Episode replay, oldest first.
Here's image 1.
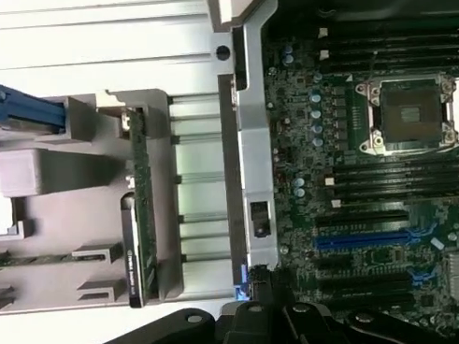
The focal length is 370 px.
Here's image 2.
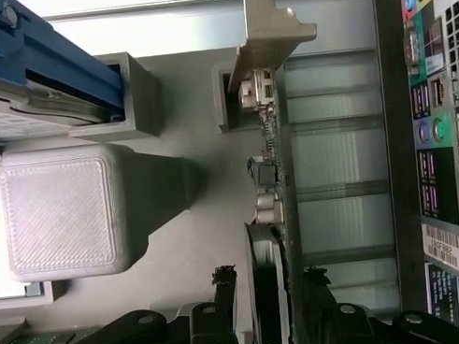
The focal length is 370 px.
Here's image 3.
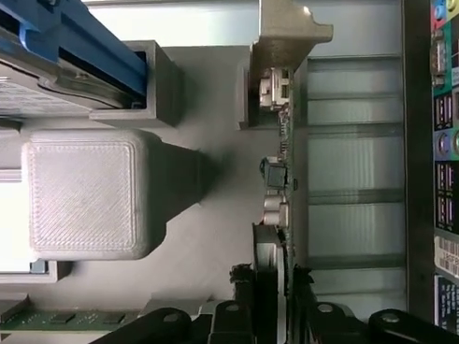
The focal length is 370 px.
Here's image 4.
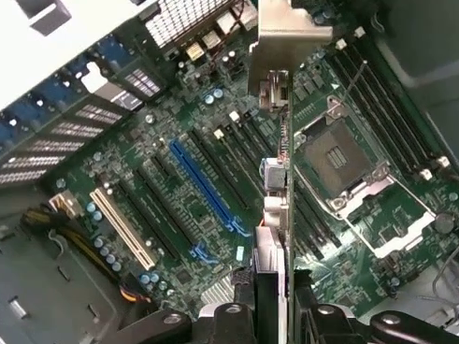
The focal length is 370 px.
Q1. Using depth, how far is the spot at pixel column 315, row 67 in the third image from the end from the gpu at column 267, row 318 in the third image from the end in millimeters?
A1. The Euclidean distance from the spot at pixel column 315, row 67 in the third image from the end to the gpu at column 267, row 318 in the third image from the end measures 145 mm.

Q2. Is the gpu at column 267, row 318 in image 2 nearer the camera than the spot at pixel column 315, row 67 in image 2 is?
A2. Yes

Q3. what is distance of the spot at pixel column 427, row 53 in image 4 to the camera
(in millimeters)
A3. From where the picture was taken, the spot at pixel column 427, row 53 in image 4 is about 282 mm away.

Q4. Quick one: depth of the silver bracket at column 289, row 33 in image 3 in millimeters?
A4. In camera coordinates, the silver bracket at column 289, row 33 in image 3 has a depth of 112 mm.

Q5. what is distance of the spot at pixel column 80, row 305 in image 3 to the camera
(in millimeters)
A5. The spot at pixel column 80, row 305 in image 3 is at a depth of 223 mm.

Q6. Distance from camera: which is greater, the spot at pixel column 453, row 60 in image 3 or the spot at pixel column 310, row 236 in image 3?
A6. Of the spot at pixel column 453, row 60 in image 3 and the spot at pixel column 310, row 236 in image 3, the camera is farther from the spot at pixel column 310, row 236 in image 3.

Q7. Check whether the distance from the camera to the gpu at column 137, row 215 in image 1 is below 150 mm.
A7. No

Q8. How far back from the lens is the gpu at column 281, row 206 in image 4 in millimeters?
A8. Measured from the camera, the gpu at column 281, row 206 in image 4 is 149 mm away.

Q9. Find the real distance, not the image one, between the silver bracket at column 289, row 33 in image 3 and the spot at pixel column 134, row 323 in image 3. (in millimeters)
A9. Measured point to point, the silver bracket at column 289, row 33 in image 3 and the spot at pixel column 134, row 323 in image 3 are 94 mm apart.

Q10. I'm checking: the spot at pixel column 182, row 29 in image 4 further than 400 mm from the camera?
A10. No

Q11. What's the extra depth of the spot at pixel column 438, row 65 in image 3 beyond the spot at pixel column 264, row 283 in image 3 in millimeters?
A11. From the camera, the spot at pixel column 438, row 65 in image 3 is more distant than the spot at pixel column 264, row 283 in image 3 by 49 mm.

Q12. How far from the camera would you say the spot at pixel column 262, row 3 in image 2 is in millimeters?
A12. The spot at pixel column 262, row 3 in image 2 lies at roughly 95 mm from the camera.

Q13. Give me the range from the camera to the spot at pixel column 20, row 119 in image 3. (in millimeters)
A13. Looking through the camera, the spot at pixel column 20, row 119 in image 3 is about 214 mm away.

